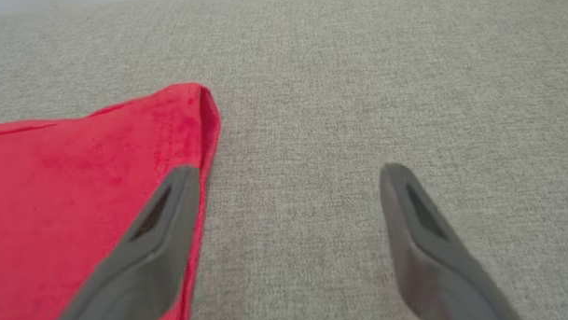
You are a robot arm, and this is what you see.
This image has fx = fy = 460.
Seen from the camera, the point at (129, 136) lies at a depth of 17.8 centimeters.
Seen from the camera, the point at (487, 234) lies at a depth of 14.4 centimeters.
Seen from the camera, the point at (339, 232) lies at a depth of 14.9 centimeters.
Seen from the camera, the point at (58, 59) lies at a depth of 24.8 centimeters.
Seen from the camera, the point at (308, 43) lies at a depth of 23.1 centimeters.
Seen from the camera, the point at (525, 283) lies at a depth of 13.2 centimeters.
